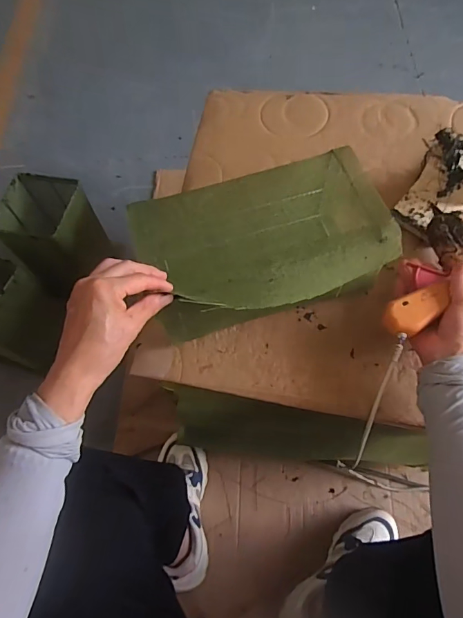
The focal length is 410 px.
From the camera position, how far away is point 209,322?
0.566m

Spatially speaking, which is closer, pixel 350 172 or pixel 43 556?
pixel 43 556

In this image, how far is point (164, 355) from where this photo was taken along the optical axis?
558mm

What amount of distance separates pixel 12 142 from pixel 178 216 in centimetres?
100.5

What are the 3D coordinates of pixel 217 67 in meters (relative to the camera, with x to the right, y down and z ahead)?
(-0.042, -0.720, 1.232)

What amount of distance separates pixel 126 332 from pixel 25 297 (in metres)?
0.523

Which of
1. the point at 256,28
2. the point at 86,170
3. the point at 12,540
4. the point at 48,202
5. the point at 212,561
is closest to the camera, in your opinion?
the point at 12,540

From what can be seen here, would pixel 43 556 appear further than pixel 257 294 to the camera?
No

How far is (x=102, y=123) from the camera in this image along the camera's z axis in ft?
3.930

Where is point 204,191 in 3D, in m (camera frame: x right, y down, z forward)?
(-0.033, -0.142, 0.501)

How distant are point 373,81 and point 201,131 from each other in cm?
76.4

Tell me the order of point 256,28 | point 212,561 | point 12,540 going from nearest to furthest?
1. point 12,540
2. point 212,561
3. point 256,28

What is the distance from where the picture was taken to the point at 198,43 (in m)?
1.256

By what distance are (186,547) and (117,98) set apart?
117.1 cm

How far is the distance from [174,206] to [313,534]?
2.092 ft

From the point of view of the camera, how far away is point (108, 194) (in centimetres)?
112.5

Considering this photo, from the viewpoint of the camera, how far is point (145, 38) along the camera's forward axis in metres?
1.254

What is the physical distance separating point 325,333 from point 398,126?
39.4 centimetres

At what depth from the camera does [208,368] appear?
1.802ft

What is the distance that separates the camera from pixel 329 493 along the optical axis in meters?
0.784

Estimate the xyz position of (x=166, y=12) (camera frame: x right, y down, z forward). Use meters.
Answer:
(-0.210, -0.953, 1.329)

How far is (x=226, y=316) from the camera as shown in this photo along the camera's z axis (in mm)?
567

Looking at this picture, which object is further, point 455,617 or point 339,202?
point 339,202
